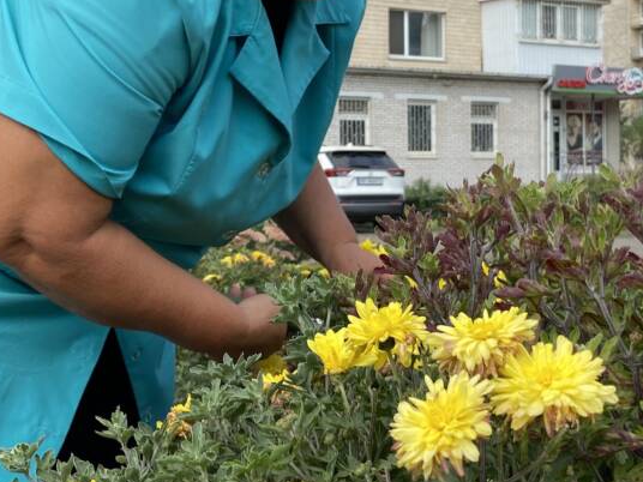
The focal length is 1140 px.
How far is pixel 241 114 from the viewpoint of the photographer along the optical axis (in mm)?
1428

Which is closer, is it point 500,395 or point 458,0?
point 500,395

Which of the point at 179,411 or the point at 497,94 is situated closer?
the point at 179,411

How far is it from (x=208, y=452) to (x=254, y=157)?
0.40m

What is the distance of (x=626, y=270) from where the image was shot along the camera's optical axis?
1133 millimetres

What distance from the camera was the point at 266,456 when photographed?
1.13 metres

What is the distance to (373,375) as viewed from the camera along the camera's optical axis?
3.86 ft

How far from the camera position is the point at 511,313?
990mm

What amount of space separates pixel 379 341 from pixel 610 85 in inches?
1182

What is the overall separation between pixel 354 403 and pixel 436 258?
0.21 m

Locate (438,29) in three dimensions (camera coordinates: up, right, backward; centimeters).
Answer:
(528, 292, -2808)

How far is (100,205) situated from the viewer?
1.28m

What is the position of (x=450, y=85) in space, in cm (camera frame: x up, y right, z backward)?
(382, 317, -2773)

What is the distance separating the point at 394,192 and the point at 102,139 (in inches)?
757

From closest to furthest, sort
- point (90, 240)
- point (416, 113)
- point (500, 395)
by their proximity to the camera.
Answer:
point (500, 395)
point (90, 240)
point (416, 113)

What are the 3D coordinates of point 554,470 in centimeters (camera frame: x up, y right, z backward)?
(-21, 21, -101)

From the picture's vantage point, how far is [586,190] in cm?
139

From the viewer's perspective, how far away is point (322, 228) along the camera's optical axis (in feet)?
6.15

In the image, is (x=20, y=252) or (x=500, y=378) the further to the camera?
(x=20, y=252)

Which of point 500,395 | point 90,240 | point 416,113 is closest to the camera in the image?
point 500,395

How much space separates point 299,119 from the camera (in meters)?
1.66

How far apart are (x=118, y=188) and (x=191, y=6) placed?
223 mm

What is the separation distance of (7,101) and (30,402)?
482 millimetres
